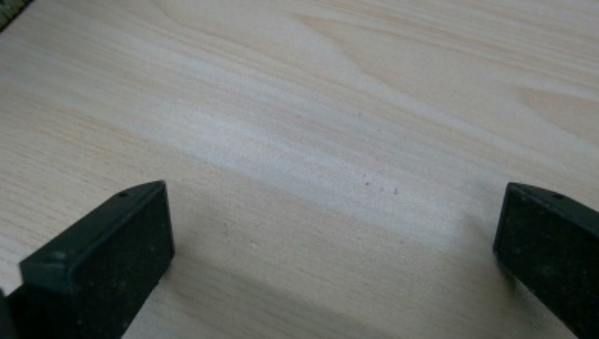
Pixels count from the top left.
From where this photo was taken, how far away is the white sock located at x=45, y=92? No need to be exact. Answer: no white sock in view
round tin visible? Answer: no
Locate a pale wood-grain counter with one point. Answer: x=347, y=105
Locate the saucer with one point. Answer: saucer not found
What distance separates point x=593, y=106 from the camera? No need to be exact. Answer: 12cm
